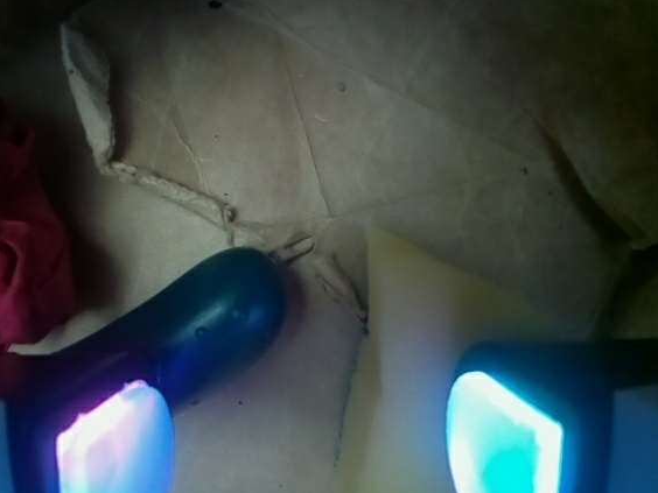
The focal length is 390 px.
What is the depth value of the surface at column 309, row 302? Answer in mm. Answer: approx. 92 millimetres
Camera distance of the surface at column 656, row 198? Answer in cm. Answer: approx. 8.2 centimetres
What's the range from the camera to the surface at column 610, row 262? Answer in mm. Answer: approx. 102 millimetres
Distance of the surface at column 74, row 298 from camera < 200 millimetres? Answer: yes
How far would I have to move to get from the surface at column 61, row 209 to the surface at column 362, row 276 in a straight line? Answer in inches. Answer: approx. 3.0 inches
